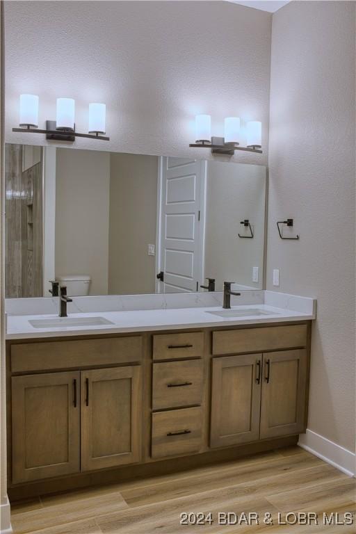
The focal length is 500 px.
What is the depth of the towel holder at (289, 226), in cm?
328.3
